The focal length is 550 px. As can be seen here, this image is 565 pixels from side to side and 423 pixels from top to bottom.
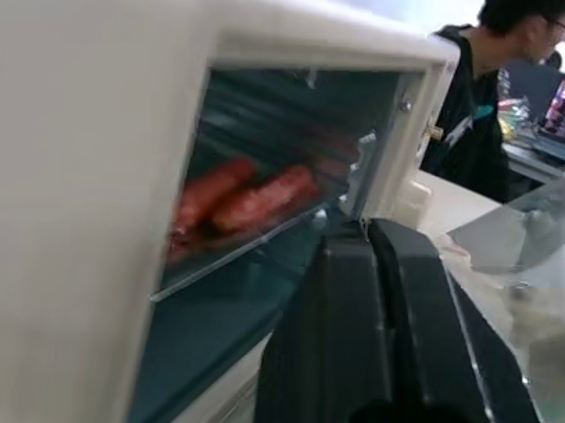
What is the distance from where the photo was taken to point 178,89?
0.110 meters

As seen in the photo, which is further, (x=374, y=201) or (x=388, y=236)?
(x=374, y=201)

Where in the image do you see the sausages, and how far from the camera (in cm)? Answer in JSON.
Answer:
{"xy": [242, 196], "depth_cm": 34.3}

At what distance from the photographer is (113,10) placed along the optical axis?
10.9 cm

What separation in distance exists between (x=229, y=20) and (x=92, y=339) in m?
0.079

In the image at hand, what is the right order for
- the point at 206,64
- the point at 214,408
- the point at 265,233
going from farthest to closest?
the point at 265,233 > the point at 214,408 > the point at 206,64

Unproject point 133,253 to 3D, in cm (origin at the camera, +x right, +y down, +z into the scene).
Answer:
(-3.2, 0.9, 12.2)

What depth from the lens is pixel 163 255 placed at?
0.419 ft

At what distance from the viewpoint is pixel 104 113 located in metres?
0.116

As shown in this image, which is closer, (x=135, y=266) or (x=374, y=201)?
(x=135, y=266)

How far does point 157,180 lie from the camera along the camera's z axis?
117 mm

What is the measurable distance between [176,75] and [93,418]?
0.287ft

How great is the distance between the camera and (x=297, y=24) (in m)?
0.135

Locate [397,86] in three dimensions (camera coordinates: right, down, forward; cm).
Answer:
(8.1, -8.7, 37.6)

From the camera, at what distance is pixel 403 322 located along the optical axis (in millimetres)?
65

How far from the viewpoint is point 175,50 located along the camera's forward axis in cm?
10.7

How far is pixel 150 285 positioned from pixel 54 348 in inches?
1.23

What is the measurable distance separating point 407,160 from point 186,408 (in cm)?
24.2
